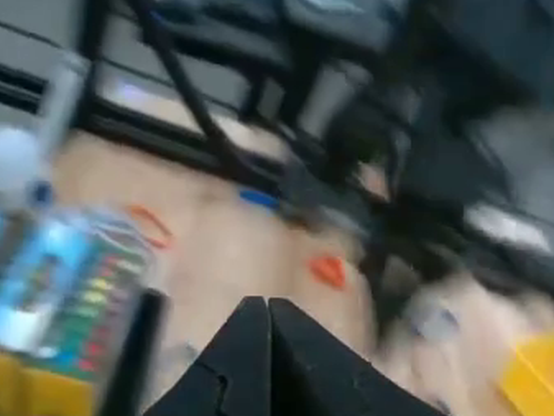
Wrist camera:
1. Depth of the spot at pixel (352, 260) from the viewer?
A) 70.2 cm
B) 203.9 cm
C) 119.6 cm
A)
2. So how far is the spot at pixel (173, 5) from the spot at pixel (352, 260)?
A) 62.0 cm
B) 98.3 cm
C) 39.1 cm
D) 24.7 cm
A)
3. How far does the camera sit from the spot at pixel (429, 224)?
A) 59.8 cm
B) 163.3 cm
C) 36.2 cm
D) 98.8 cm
C)
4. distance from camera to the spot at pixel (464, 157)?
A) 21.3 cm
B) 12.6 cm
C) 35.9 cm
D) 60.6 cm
C)
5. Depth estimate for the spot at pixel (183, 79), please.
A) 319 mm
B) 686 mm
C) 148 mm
B)
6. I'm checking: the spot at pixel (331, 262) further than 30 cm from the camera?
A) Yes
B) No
A)
